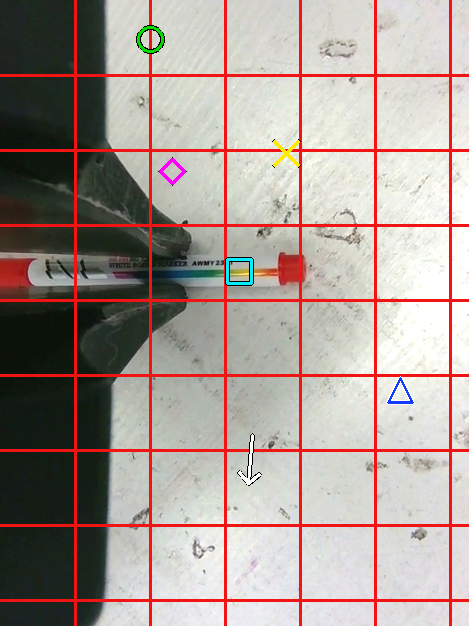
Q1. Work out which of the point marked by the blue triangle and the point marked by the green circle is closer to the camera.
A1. point marked by the blue triangle

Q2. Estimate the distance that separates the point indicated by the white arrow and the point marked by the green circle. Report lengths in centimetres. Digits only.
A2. 16.3

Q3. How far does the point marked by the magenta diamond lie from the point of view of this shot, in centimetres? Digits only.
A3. 15.1

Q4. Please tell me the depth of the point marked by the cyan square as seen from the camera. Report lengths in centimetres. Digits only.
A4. 13.8

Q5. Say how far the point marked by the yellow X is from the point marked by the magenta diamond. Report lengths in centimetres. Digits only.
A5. 4.1

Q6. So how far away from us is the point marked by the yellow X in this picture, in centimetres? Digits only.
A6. 14.0

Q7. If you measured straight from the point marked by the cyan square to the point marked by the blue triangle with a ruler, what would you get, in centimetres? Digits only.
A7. 6.1

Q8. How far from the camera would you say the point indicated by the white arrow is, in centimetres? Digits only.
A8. 14.6

